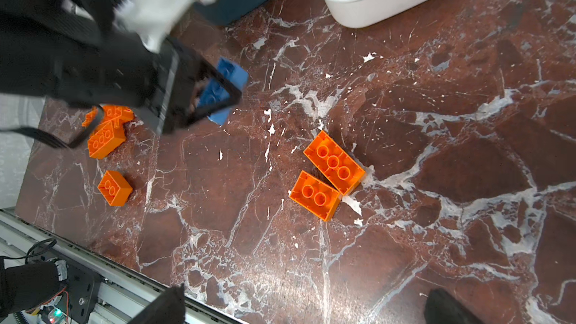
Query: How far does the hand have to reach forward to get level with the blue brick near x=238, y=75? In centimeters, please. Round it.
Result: 22 cm
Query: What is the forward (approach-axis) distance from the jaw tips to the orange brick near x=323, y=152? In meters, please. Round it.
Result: 0.18 m
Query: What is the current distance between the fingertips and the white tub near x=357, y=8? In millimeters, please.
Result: 257 mm
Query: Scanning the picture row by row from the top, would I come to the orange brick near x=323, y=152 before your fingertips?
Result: yes
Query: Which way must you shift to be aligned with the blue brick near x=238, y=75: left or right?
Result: left
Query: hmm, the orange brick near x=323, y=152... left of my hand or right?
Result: right
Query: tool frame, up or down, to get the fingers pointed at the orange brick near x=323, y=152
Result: down
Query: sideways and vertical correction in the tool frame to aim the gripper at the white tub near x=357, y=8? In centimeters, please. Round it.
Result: right by 6 cm, up by 10 cm
